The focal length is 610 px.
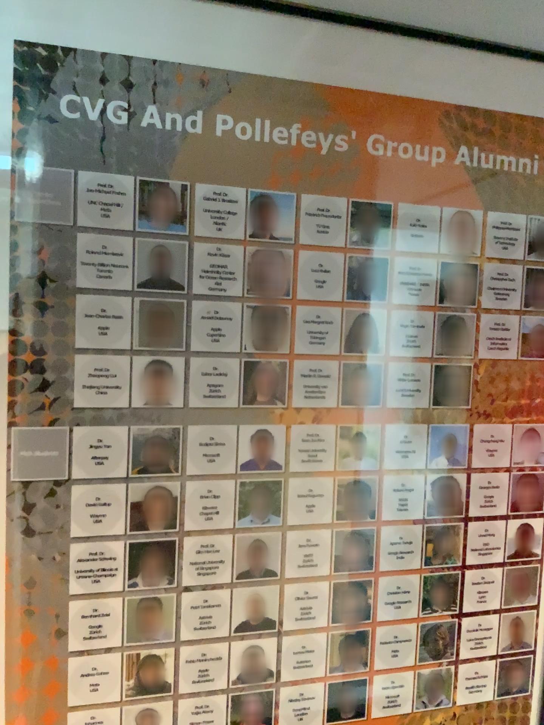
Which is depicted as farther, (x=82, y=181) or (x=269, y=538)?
(x=269, y=538)

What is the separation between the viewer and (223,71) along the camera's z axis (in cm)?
83

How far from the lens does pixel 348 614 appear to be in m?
0.94

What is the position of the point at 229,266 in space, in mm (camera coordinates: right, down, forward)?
(-58, -124, 854)

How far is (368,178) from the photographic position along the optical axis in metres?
0.90

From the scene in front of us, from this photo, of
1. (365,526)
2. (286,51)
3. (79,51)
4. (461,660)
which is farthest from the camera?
(461,660)

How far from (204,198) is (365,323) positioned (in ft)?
0.98

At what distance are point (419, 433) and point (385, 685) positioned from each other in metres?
0.40

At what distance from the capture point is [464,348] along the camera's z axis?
37.8 inches

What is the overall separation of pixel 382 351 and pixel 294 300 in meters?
0.16

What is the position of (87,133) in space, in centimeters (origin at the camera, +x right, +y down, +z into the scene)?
(-24, -29, 79)

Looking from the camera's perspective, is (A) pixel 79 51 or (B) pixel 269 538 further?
(B) pixel 269 538

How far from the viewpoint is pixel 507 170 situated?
3.15 feet

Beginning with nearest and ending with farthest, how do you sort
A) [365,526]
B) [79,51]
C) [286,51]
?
1. [79,51]
2. [286,51]
3. [365,526]

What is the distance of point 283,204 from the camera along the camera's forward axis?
868 mm

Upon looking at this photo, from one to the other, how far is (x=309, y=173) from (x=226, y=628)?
675 mm

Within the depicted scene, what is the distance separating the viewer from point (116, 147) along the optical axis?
0.80 meters

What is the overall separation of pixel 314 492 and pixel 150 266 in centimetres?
41

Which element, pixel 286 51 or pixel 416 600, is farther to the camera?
pixel 416 600

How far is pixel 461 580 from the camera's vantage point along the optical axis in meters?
0.98

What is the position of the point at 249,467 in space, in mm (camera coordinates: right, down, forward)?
(-31, 164, 881)

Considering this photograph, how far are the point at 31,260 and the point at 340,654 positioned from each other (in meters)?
0.74

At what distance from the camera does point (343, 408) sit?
91 cm
